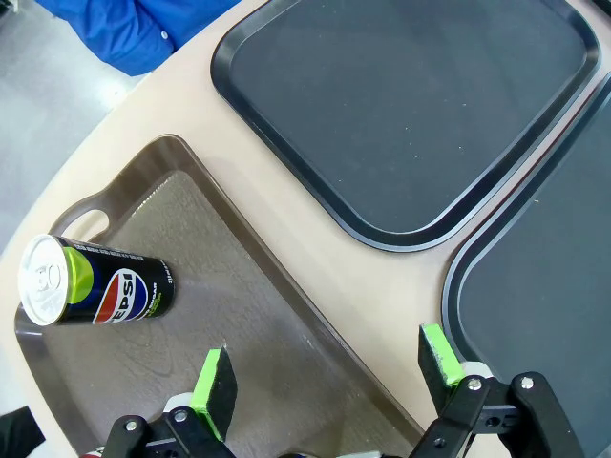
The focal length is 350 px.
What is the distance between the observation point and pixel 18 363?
288 mm

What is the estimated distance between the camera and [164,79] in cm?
29.3

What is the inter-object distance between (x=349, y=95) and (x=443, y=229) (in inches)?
4.93

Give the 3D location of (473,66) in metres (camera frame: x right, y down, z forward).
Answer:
(0.141, -0.140, 0.244)

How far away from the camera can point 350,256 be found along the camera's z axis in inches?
9.55

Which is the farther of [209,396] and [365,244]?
[365,244]

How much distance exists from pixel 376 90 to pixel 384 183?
0.256 ft

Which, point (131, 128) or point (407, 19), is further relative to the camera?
point (131, 128)

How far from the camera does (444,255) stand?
0.758 feet

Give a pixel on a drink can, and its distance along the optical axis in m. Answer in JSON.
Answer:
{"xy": [90, 285], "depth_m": 0.163}

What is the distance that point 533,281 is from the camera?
0.216 m

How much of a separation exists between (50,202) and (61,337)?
0.143m

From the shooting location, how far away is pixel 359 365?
22.3 cm

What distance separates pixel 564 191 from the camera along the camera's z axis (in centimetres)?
21.9

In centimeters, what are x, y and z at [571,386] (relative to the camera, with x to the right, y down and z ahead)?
(21.1, 12.2, 19.7)

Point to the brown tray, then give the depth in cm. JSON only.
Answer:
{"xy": [239, 285], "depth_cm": 25.2}

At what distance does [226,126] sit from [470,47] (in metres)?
0.222

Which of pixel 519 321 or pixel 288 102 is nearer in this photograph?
pixel 519 321

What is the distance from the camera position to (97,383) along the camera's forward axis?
263 mm
